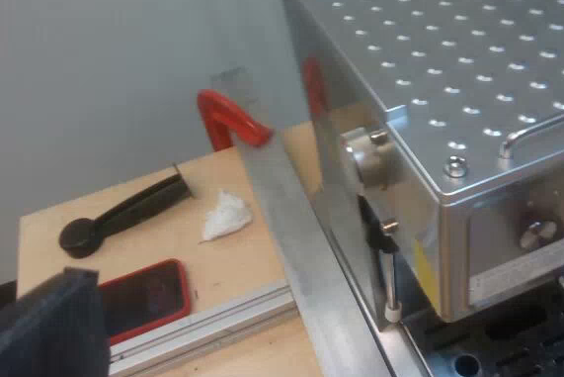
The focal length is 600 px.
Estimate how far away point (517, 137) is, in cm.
25.1
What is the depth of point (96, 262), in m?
0.67
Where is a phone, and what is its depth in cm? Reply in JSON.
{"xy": [144, 296], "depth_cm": 61.2}
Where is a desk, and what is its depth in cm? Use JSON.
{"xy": [237, 261], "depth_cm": 64.7}
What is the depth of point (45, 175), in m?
1.21
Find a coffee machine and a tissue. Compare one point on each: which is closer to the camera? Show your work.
Coffee machine: pixel (474, 44), depth ≈ 30.8 cm
Tissue: pixel (226, 214), depth ≈ 66.1 cm
Compare the depths: 30.8 < 66.1
Closer: coffee machine
